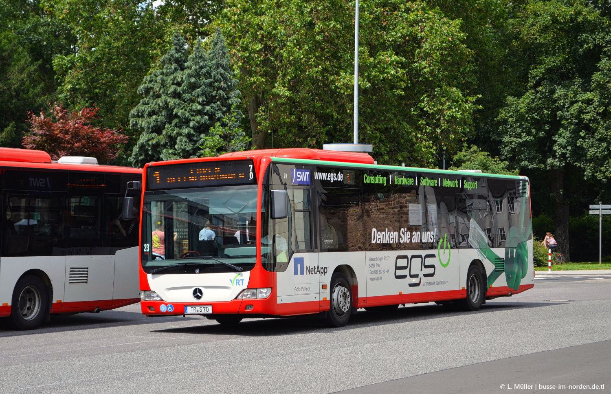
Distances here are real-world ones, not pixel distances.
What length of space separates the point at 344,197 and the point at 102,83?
30.6 m

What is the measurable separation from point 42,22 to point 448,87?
27.3 meters

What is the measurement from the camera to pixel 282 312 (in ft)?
41.9

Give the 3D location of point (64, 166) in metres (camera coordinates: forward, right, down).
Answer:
(15.08, -4.52, -0.57)

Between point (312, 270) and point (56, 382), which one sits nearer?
point (56, 382)

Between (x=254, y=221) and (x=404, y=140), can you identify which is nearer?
(x=254, y=221)

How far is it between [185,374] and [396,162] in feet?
98.6

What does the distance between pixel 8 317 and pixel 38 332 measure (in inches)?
25.3

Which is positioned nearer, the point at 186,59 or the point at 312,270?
the point at 312,270

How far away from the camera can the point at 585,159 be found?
4178 cm

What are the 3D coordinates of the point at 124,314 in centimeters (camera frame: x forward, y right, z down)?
(1816, -410, 266)

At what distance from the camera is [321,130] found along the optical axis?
121ft

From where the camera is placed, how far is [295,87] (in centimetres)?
3616

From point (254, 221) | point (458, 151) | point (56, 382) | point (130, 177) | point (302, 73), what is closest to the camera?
point (56, 382)

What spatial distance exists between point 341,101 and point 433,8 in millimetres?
9040

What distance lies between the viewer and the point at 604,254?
5025 centimetres

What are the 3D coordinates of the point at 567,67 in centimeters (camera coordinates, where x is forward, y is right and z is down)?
(4378, 1429, -707)

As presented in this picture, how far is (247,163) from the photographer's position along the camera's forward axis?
509 inches

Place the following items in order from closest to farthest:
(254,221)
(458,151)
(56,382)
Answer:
(56,382) < (254,221) < (458,151)

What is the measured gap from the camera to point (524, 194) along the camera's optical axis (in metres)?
19.5

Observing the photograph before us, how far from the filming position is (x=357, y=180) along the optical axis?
1465 cm

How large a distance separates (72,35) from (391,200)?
41.2 metres

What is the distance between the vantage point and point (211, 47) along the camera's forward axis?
33.9 meters
